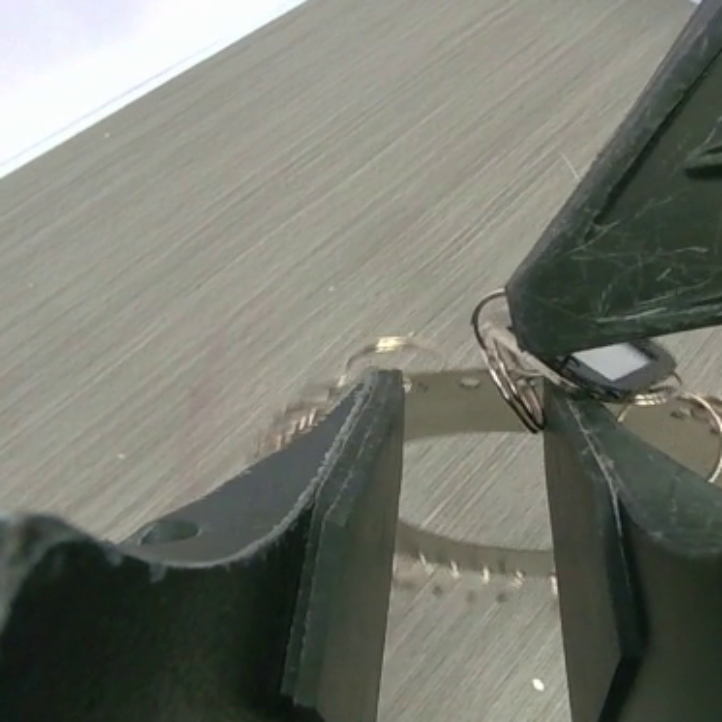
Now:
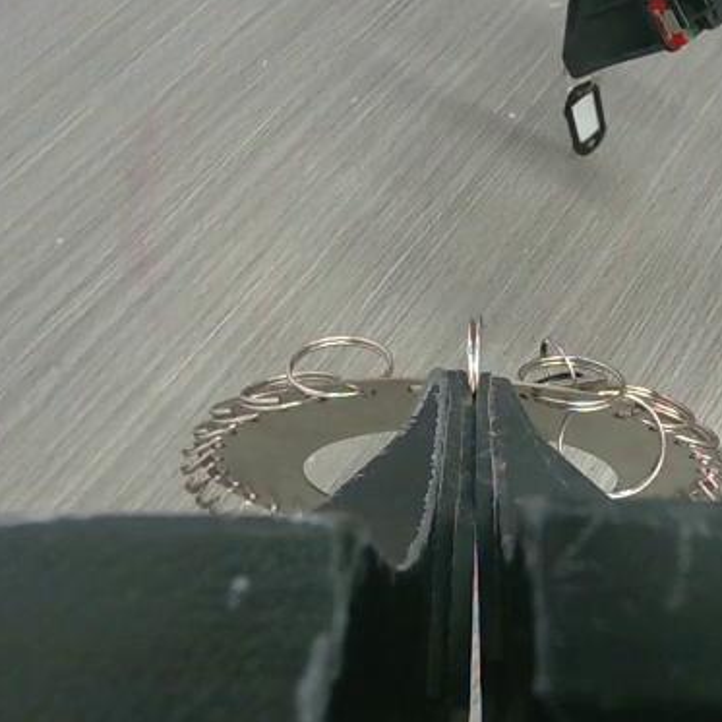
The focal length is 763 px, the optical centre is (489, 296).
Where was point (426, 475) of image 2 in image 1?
on the gripper
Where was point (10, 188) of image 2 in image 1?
[85, 397]
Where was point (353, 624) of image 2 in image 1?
on the gripper
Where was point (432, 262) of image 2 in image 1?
[467, 515]
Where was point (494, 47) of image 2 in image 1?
hidden
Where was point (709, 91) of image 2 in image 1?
out of view
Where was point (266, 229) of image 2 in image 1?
hidden
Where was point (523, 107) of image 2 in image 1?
hidden
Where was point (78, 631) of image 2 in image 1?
on the gripper
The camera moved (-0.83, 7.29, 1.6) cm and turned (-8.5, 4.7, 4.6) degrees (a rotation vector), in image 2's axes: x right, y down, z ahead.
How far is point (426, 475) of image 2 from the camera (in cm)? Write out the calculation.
Match in image 1: it moves with the camera, so can't triangulate
Estimated depth ≈ 9.1 cm
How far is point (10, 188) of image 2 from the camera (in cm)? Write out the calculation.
Match in image 1: (85, 397)
Lens distortion: small
Without the rotation = (85, 397) rotated by (8.5, -4.7, -4.6) degrees = (12, 321)
Shift in y = 321 − 188 = 133 px
Pixels from centre = 321 − 296 = 25 px
Depth = (focal length × move down − pixels from centre × move ahead) ÷ shift = (763 × 7.29 − 25 × 1.6) ÷ 133 = (5562.27 − 40) ÷ 133 = 5522.27 ÷ 133 = 41.5 cm
